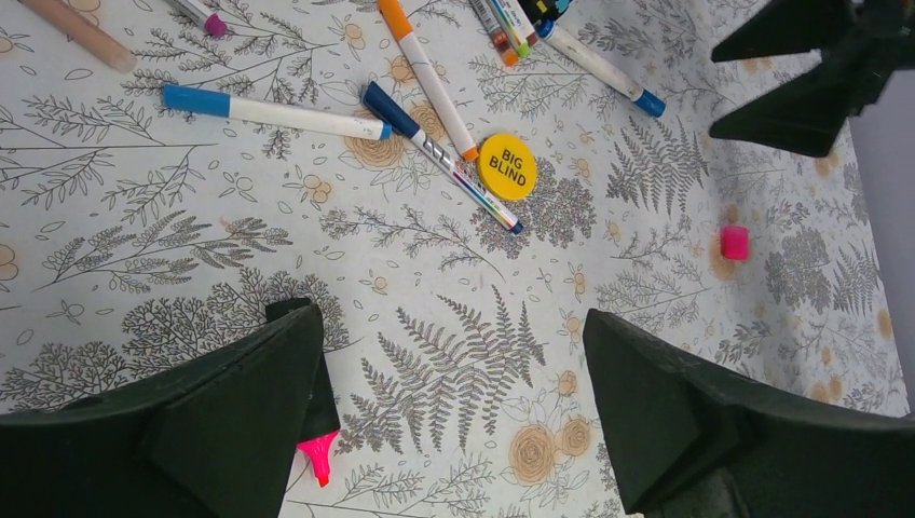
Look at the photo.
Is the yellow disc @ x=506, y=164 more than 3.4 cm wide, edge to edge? Yes
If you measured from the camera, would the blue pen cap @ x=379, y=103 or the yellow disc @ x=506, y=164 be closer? The blue pen cap is nearer.
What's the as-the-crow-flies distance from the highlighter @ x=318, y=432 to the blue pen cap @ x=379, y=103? Just about 19.6 cm.
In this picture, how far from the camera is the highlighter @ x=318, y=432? Roughly 23.8 cm from the viewpoint.
